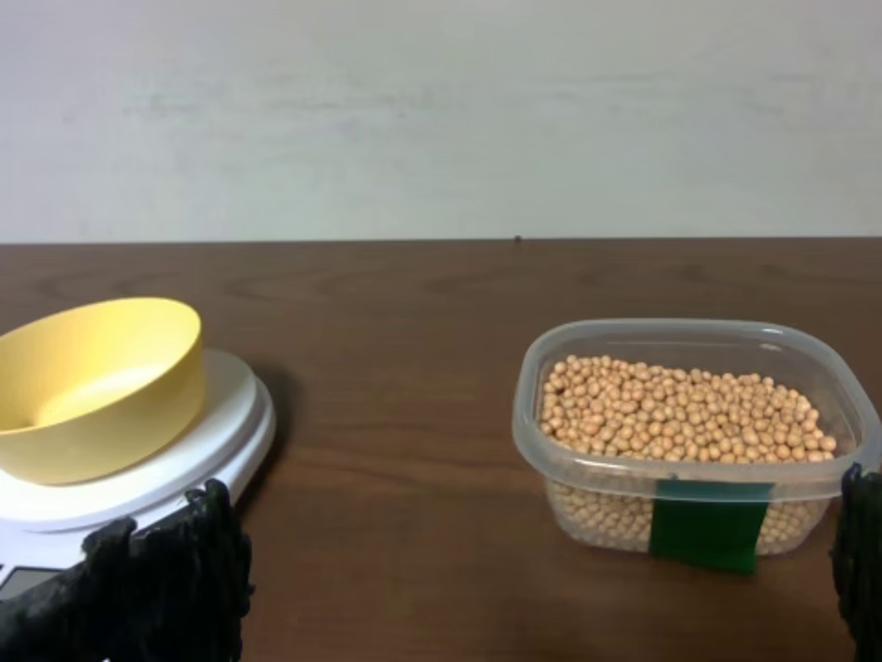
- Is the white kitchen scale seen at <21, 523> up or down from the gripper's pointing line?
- down
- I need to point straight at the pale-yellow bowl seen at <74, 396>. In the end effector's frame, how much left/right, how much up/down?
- left by 26.2 centimetres / down by 10.6 centimetres
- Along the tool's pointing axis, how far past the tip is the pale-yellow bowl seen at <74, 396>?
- about 21.9 centimetres
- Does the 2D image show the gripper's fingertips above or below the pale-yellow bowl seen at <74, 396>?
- below
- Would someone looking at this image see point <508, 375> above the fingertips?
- yes
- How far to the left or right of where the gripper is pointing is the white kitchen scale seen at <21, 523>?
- left by 24.7 centimetres
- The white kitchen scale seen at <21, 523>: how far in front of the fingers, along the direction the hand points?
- about 14.8 centimetres
